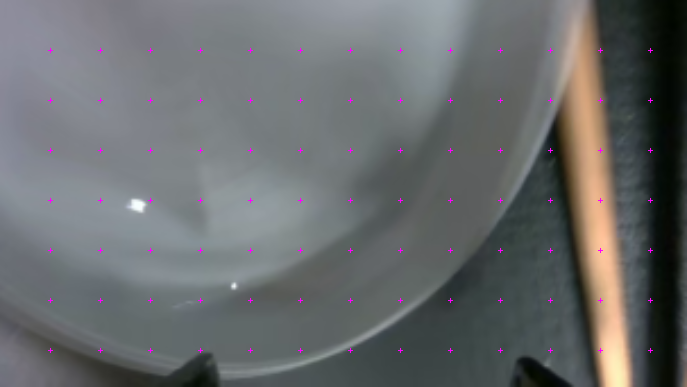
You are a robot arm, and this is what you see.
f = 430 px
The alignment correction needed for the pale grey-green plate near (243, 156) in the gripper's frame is 31 mm left and 39 mm up.
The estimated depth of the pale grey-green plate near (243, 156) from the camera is 115 mm.
